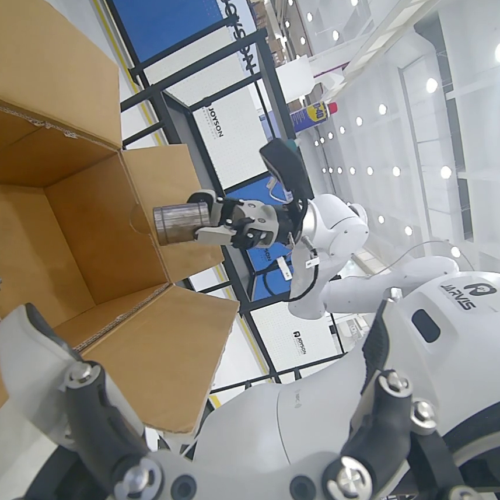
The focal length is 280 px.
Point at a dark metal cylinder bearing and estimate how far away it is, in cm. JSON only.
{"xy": [176, 226], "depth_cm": 35.5}
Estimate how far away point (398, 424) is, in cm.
7.1
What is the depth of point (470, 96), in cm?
368.6
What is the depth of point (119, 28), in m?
2.54
